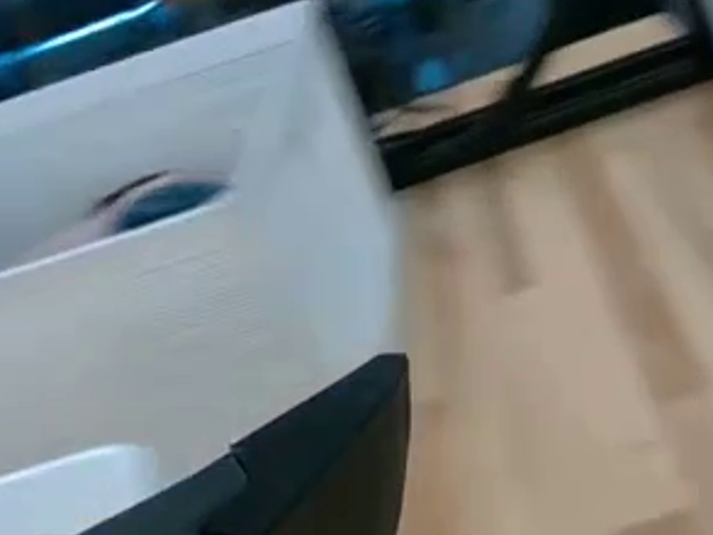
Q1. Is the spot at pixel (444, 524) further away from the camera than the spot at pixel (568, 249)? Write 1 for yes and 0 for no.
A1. 0

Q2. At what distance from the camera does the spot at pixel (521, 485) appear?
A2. 47.6 cm

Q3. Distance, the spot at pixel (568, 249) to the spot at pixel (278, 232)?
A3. 29.4 cm

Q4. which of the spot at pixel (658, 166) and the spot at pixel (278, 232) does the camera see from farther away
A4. the spot at pixel (658, 166)

